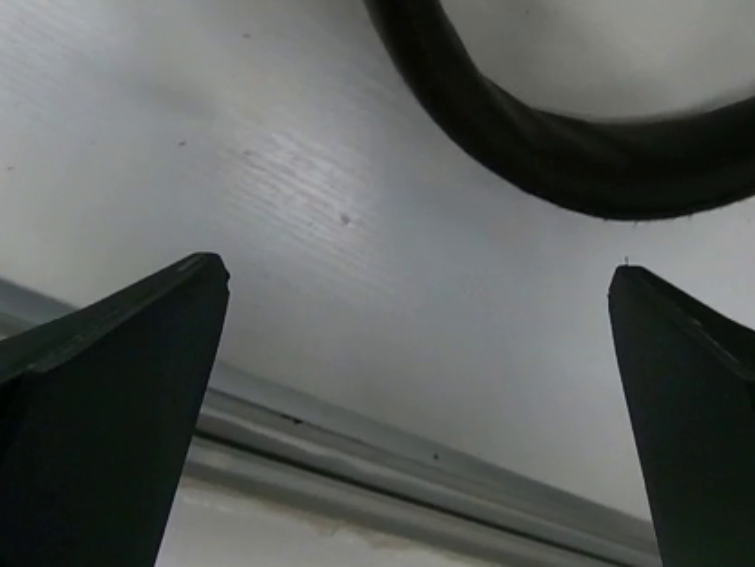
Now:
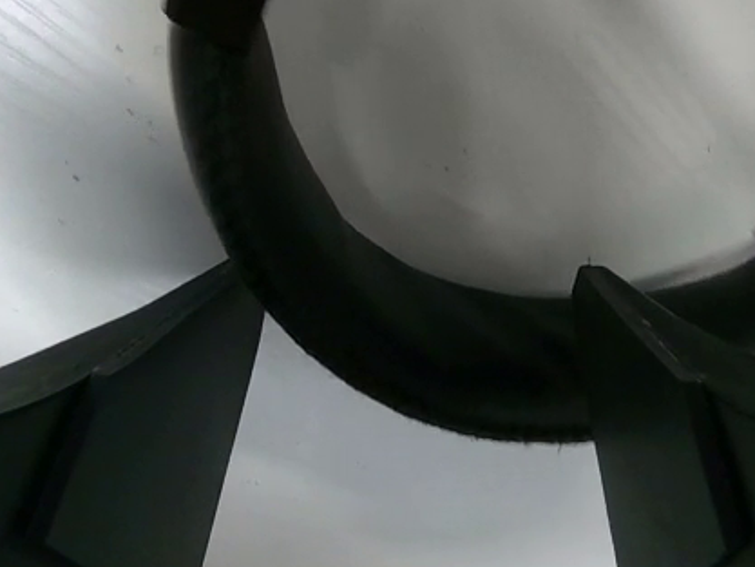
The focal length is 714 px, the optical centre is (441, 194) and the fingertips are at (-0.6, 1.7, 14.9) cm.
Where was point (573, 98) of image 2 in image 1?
out of view
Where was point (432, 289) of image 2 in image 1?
[544, 119]
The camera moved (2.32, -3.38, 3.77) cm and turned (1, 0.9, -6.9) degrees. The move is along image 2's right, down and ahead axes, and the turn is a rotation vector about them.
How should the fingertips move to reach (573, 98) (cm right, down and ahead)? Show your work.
Match in image 1: out of view, so can't triangulate
Depth by eye: about 14.7 cm
Right of the camera = (x - centre x) * depth / focal length = (573 - 441) * 14.7 / 714 = 2.7 cm
Down from the camera = (y - centre y) * depth / focal length = (98 - 194) * 14.7 / 714 = -2.0 cm
Offset = (right, down, depth) - fingertips = (2.7, -2.0, 14.7) - (-0.6, 1.7, 14.9) = (3.3, -3.7, -0.2) cm
Would closing now pinch that exact spot? no
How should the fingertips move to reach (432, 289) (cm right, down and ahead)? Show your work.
Match in image 1: (544, 119)
Lens distortion: small
Without the rotation = (544, 119) rotated by (-1, -0.9, 6.9) degrees = (540, 144)
Shift in y = 144 - 289 = -145 px
Pixels from centre = 144 - 194 = -50 px
Depth = (focal length * move down - pixels from centre * move ahead) / shift = (714 * (-3.38) - (-50) * 3.77) / (-145) = (-2413.32 - (-188.5)) / (-145) = -2224.82 / (-145) = 15.3 cm
Right of the camera = (x - centre x) * depth / focal length = (432 - 441) * 15.3 / 714 = -0.2 cm
Down from the camera = (y - centre y) * depth / focal length = (289 - 194) * 15.3 / 714 = 2.0 cm
Offset = (right, down, depth) - fingertips = (-0.2, 2.0, 15.3) - (-0.6, 1.7, 14.9) = (0.4, 0.3, 0.4) cm
Would closing now pinch that exact spot? yes
